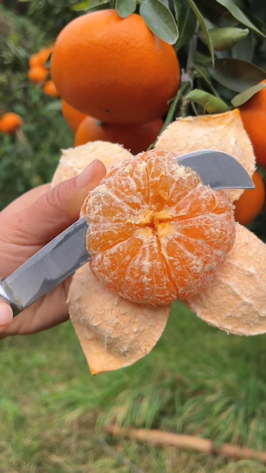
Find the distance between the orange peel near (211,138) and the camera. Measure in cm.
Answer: 32.8cm.
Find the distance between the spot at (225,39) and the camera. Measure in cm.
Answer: 34.8cm.
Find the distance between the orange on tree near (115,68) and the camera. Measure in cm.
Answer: 33.7cm.
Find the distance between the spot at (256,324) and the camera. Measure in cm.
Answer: 32.3cm.
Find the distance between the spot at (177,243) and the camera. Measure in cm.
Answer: 29.8cm.
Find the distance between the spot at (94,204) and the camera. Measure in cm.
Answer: 30.6cm.
